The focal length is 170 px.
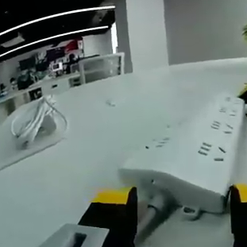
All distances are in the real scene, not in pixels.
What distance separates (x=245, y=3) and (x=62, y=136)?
2.743 meters

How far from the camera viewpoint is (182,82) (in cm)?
51.5

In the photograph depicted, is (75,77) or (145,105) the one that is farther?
(75,77)

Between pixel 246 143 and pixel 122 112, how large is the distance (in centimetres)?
24.3

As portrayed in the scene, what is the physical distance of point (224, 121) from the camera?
6.01 inches

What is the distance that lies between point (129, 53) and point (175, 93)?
8.999ft

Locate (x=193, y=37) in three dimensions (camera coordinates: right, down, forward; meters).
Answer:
(1.240, -1.650, 2.700)

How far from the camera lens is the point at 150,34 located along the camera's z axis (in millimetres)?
2802

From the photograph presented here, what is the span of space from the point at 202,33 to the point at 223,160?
10.273 ft

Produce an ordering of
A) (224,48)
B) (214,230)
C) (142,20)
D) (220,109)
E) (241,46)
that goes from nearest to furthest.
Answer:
1. (214,230)
2. (220,109)
3. (241,46)
4. (224,48)
5. (142,20)

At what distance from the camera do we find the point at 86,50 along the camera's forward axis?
5.164 metres

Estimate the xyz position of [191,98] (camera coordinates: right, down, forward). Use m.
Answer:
(0.149, -0.056, 0.345)

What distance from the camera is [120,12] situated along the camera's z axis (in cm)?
271.0

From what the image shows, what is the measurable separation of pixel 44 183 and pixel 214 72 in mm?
686

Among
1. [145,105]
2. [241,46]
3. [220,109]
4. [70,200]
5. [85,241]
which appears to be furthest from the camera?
[241,46]

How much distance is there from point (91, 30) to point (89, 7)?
108.7 cm

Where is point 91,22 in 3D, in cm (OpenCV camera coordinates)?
(-138.0, -332.4, 501.2)

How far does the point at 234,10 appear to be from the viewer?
5.554ft

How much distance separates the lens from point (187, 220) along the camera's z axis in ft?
0.336

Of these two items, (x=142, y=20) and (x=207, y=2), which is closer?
(x=207, y=2)

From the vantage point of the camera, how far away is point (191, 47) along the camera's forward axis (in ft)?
9.354

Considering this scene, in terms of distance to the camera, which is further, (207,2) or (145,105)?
(207,2)

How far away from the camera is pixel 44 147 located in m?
0.271
